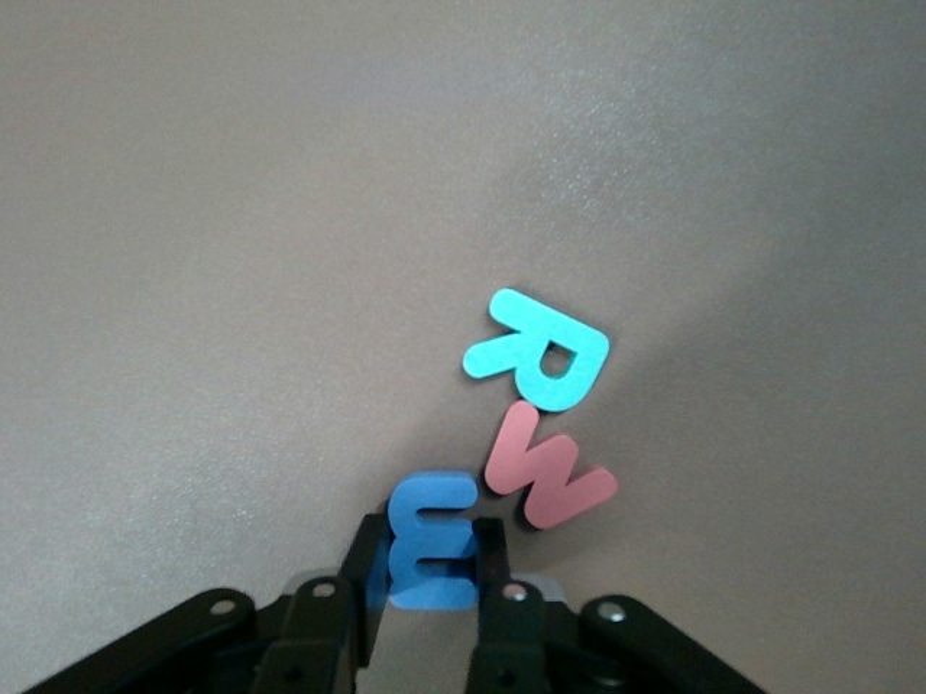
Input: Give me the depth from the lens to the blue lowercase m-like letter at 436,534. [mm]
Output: 151mm.
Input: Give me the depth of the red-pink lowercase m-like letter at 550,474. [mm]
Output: 149mm.
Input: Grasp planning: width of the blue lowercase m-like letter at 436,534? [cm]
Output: 2.2cm.
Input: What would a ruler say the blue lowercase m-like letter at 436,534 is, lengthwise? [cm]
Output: 3.8cm.
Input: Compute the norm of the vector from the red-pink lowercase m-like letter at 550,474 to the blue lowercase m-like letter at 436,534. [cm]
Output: 3.5cm.
